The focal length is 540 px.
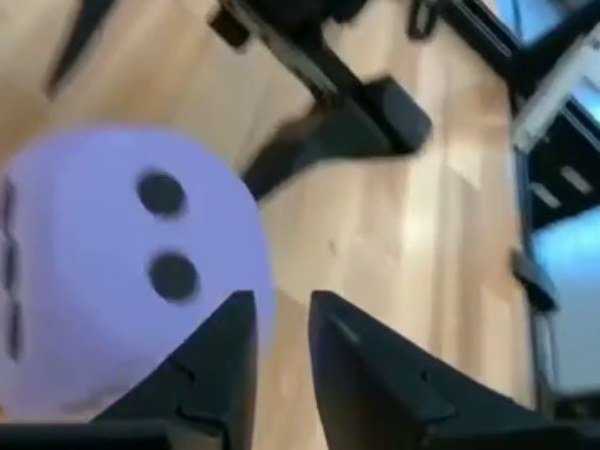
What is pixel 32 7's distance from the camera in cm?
25.5

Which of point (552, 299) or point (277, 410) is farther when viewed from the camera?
point (552, 299)

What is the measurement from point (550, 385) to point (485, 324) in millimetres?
70

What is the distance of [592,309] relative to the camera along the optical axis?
2.543 metres

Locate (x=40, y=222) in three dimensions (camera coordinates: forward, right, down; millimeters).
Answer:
(142, -72, -1)

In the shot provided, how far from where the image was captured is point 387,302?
0.342 meters

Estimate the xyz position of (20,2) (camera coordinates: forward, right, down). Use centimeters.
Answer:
(25.2, -13.8, -11.0)

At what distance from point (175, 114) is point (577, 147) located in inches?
22.85

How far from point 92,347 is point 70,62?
0.109 m

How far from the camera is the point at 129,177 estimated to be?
0.522 feet

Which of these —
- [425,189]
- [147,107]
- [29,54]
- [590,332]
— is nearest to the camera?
[29,54]

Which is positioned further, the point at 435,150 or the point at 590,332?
the point at 590,332

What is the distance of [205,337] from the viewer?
81 millimetres

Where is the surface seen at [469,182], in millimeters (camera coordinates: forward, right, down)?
(485, 144, -37)

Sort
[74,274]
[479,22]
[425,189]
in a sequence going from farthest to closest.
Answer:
[479,22]
[425,189]
[74,274]

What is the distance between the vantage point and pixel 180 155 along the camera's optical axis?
176mm

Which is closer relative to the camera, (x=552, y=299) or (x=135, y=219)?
(x=135, y=219)

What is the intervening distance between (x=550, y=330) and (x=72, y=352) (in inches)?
16.74

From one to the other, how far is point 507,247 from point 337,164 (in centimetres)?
19.5

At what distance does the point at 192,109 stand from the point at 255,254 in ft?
0.487

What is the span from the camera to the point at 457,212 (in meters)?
0.448

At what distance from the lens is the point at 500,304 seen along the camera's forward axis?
431 millimetres

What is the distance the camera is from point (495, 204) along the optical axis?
19.74 inches
